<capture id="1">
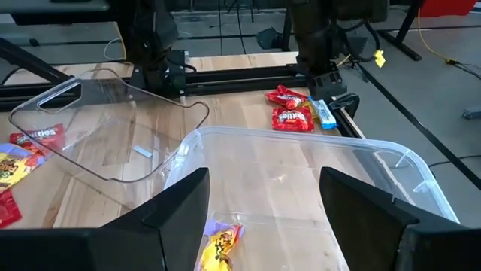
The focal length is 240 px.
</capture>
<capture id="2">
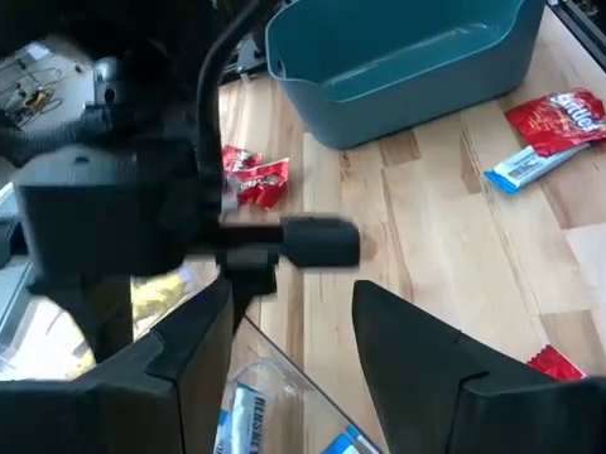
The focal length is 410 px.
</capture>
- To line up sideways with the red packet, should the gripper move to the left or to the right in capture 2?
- Right.
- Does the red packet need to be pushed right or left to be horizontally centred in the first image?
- Right.
